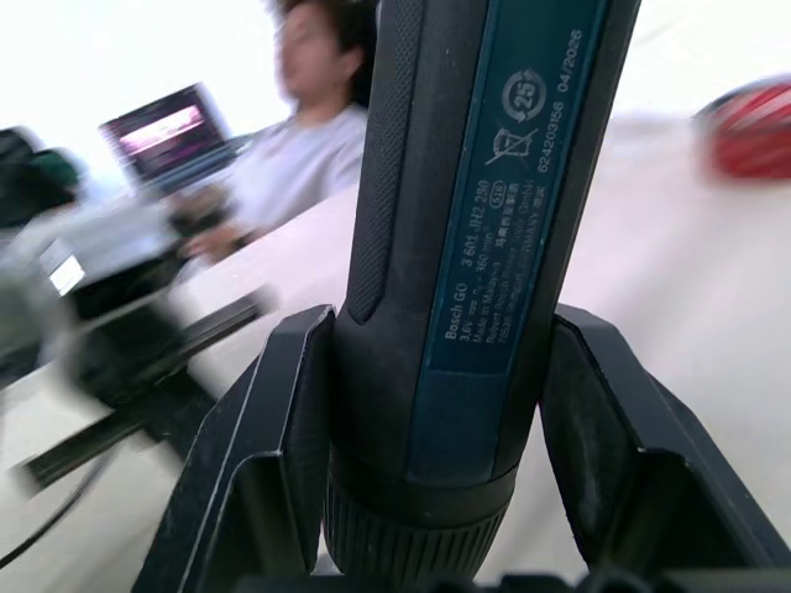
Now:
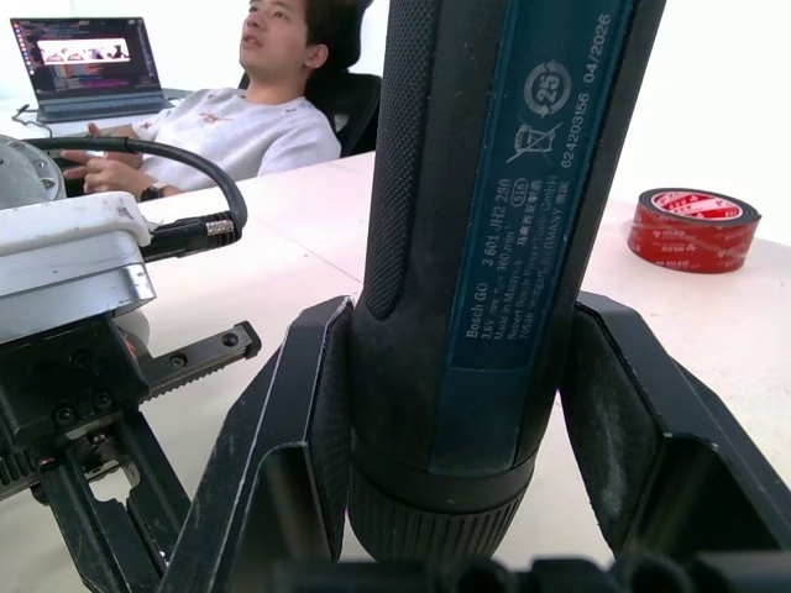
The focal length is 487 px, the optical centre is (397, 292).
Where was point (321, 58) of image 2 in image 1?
[354, 64]
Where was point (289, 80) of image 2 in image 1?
[330, 96]
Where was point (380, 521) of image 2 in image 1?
on the gripper
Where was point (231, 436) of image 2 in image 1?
on the gripper
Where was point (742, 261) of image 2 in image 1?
out of view
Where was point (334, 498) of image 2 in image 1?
on the gripper
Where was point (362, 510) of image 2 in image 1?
on the gripper
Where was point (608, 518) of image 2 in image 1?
on the gripper
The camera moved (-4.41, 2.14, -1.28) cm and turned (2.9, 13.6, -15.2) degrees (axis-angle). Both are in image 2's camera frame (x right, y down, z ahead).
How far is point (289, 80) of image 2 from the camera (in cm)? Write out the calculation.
Match in image 1: (330, 96)
Lens distortion: small
Corrected for the turn = (330, 96) rotated by (-2.9, -13.6, 15.2) degrees = (264, 89)
Parallax in x = 264 - 289 = -25 px
Pixels from centre = 264 - 397 = -133 px
Depth = (focal length * move right - pixels from centre * move ahead) / parallax = (487 * (-4.41) - (-133) * (-1.28)) / (-25) = (-2147.67 - 170.24) / (-25) = -2317.91 / (-25) = 92.7 cm
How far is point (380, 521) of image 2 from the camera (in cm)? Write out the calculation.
Match in image 1: it moves with the camera, so can't triangulate
Depth by eye ≈ 9.3 cm
